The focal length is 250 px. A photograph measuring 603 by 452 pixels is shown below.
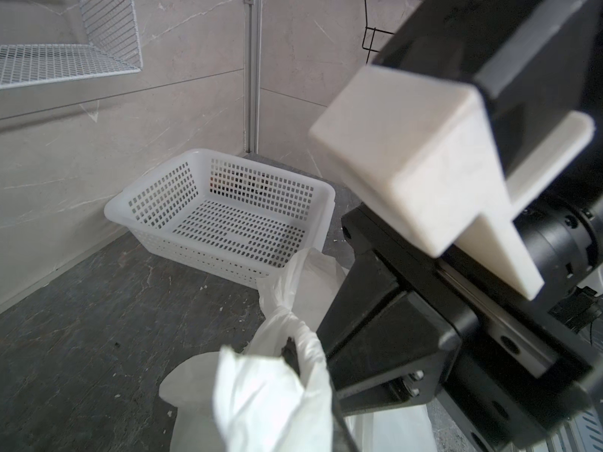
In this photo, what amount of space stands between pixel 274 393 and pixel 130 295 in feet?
1.457

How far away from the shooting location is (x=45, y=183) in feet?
1.311

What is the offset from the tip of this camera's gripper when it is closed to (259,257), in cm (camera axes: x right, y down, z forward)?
(-8.3, 1.0, 40.9)

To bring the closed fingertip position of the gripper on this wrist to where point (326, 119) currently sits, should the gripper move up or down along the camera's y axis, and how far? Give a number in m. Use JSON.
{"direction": "up", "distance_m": 0.072}

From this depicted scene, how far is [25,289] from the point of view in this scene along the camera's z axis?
413 mm

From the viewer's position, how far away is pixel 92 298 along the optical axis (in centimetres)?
40.8

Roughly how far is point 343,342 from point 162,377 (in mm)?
340

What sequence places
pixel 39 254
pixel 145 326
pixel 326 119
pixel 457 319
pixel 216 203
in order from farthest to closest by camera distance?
pixel 216 203
pixel 39 254
pixel 145 326
pixel 457 319
pixel 326 119

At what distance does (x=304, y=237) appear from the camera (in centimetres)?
56.4

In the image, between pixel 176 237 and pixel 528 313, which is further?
pixel 176 237

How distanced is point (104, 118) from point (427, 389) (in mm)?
581

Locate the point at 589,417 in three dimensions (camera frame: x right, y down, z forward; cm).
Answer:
(41.7, 25.9, 37.1)

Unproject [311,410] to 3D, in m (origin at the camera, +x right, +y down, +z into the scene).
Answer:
(0.003, 0.047, 0.070)

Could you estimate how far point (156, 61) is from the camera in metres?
0.496

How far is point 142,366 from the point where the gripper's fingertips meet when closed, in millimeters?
354

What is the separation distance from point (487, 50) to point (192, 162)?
2.026 ft

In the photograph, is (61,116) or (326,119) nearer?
(326,119)

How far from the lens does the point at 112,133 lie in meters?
0.468

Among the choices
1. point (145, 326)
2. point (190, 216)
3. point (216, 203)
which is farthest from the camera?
point (216, 203)

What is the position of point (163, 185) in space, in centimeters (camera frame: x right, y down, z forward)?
(-28.3, -7.9, 52.0)

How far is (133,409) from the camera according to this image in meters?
0.314

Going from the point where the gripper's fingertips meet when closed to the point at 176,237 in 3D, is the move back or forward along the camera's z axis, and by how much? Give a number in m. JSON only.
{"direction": "forward", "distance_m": 0.289}

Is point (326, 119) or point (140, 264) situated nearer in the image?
point (326, 119)

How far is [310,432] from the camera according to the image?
0.212ft

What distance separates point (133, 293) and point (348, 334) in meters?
0.438

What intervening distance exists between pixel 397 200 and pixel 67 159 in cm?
55.5

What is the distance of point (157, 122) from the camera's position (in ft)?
1.791
